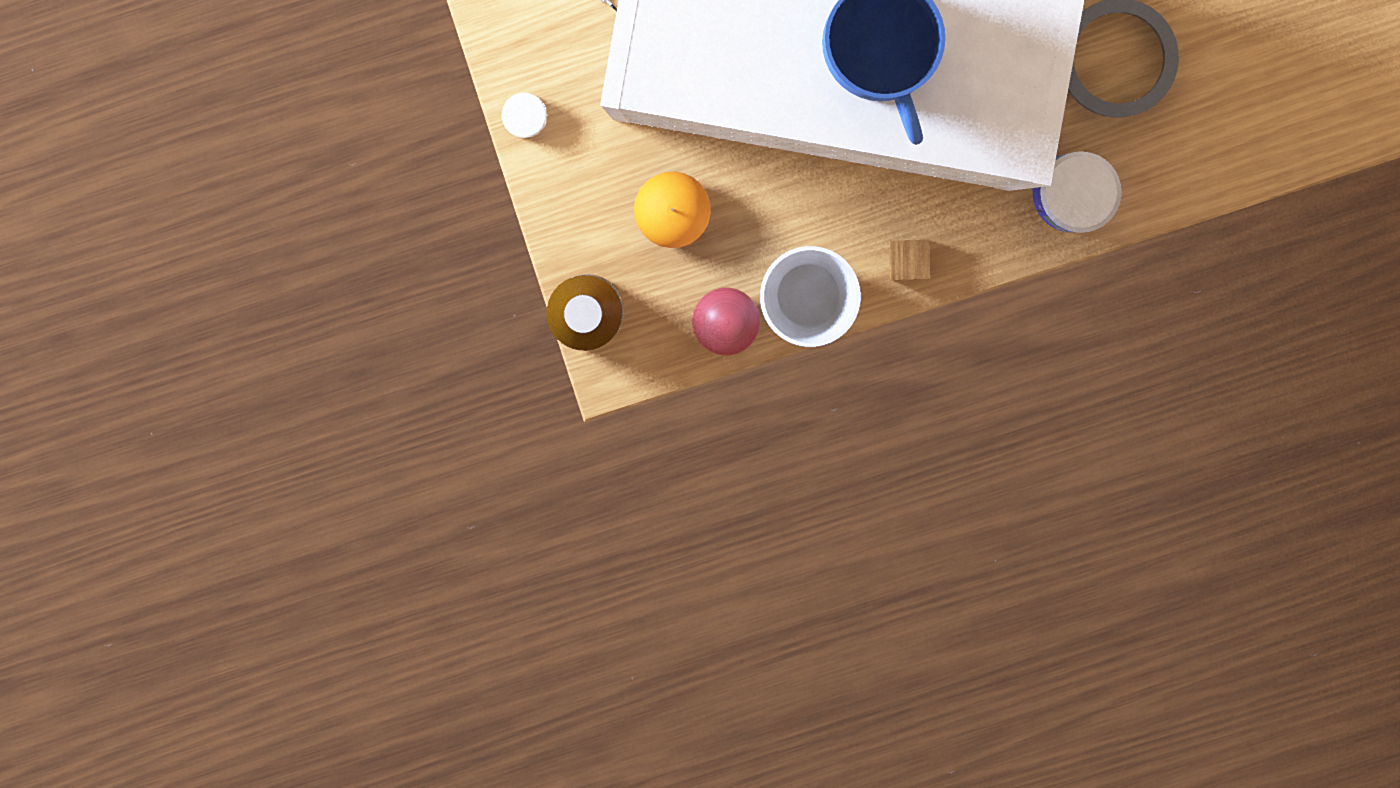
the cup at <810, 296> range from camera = 4.79 m
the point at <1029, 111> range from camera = 4.21 m
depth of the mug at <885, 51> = 4.21 m
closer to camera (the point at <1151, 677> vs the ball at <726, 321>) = The ball at <726, 321>
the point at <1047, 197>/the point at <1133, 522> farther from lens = The point at <1133, 522>
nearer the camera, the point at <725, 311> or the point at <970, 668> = The point at <725, 311>
